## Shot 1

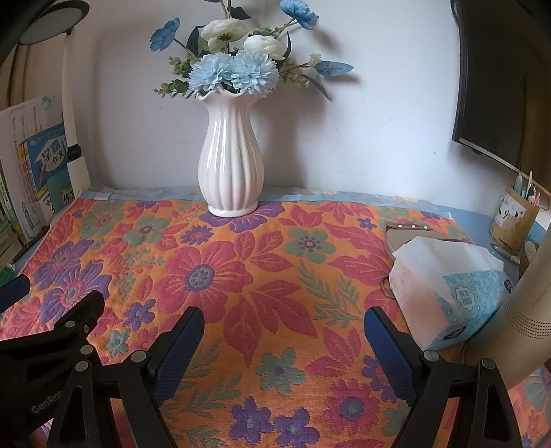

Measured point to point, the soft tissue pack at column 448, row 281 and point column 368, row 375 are 0.090 metres apart.
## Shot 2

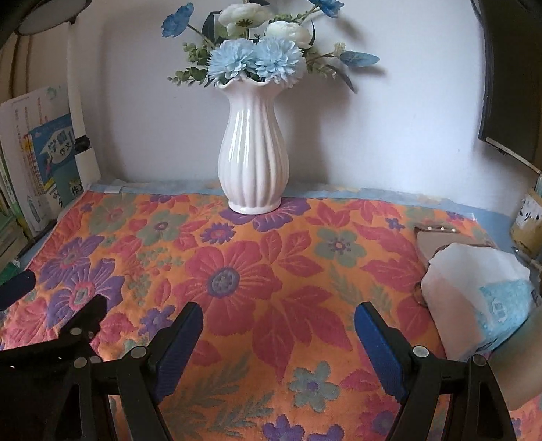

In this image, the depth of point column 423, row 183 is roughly 0.369 metres.
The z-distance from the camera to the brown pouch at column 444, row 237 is 0.204 metres.
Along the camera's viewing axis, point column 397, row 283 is 0.190 metres out.
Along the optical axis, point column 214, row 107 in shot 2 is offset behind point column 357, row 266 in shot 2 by 0.129 metres.
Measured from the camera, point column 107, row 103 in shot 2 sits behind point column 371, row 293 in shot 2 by 0.151 metres.
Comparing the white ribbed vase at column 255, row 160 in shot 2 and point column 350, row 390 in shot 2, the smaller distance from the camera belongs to point column 350, row 390 in shot 2.
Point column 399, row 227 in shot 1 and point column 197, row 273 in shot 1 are 0.244 metres apart.
